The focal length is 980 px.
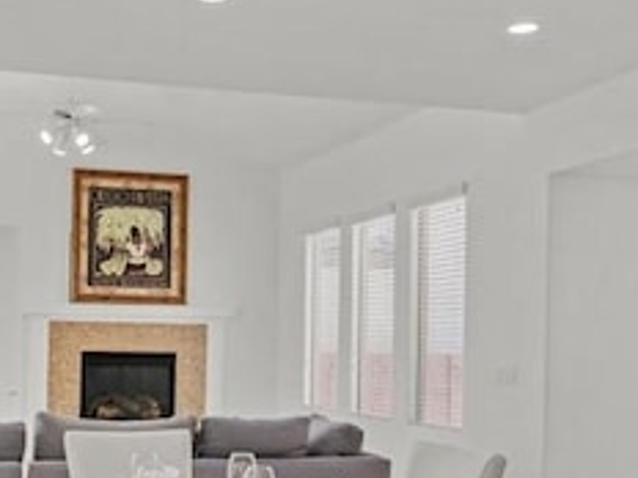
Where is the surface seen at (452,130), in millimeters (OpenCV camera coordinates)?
(820, -673, 6666)

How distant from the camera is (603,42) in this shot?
4679 millimetres

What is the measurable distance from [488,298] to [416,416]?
1.15m

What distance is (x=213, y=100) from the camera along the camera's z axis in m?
7.52

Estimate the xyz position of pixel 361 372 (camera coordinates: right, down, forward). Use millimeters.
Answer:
(309, 1034, 7615)

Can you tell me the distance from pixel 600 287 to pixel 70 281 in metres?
4.48

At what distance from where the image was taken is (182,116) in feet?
26.4

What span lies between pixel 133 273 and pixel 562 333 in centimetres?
413

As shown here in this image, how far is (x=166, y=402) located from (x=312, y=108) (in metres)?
2.99

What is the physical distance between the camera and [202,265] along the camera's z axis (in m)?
8.86

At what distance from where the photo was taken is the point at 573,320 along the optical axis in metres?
5.64

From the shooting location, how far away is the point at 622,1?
164 inches

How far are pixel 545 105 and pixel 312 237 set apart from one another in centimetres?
324

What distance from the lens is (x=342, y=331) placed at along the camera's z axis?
311 inches

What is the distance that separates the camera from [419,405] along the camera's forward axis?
681cm

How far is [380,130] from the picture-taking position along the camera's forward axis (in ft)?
24.9

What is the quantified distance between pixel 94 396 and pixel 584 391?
174 inches

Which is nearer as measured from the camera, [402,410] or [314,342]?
[402,410]

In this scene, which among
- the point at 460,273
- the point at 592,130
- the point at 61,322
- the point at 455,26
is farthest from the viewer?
the point at 61,322

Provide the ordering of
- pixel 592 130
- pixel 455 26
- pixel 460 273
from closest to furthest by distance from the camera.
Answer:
pixel 455 26 < pixel 592 130 < pixel 460 273

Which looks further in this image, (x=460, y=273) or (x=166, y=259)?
(x=166, y=259)

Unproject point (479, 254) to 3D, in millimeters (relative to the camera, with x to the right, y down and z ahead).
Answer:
(947, 113, 6240)
